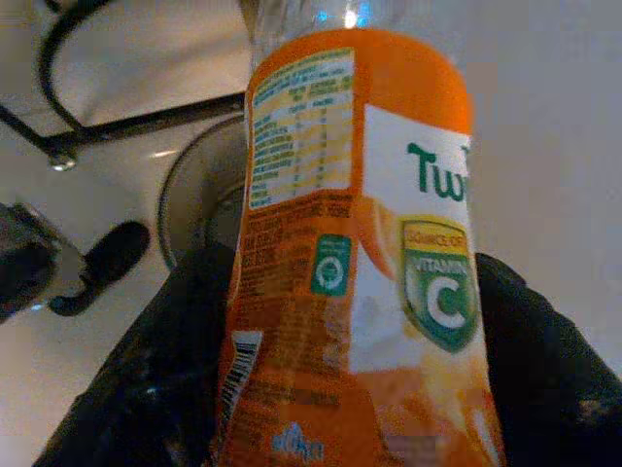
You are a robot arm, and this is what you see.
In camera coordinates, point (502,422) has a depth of 6.3 centimetres.
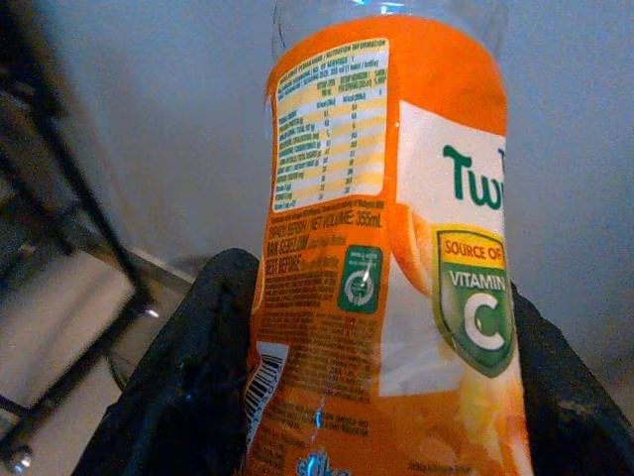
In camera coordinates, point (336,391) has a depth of 5.9 centimetres.
